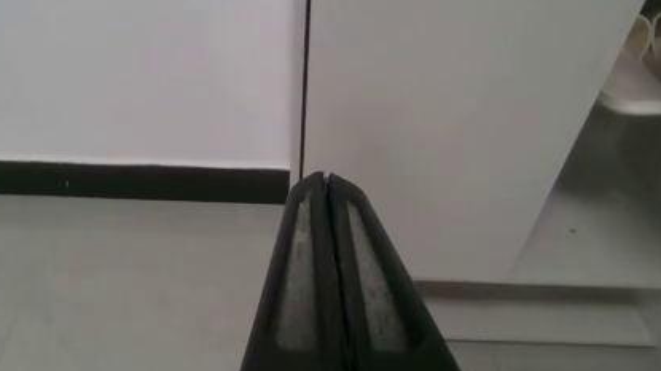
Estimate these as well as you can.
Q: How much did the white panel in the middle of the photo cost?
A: The photo doesn't show its price, so I can't tell.
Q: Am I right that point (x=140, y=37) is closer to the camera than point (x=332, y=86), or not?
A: No.
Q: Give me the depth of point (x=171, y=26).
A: The depth is 29.6 in.
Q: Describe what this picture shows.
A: A dark gripper with grey inner patches points toward a plain white panel, with a pale wall and floor on the left and an open shelf area on the right.
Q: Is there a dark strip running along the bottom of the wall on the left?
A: Yes, there is.
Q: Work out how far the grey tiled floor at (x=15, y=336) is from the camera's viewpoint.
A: 28.6 in from the camera.
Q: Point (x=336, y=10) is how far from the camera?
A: 17.2 in, roughly.
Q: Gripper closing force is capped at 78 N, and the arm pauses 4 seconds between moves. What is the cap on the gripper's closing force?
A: 78 N
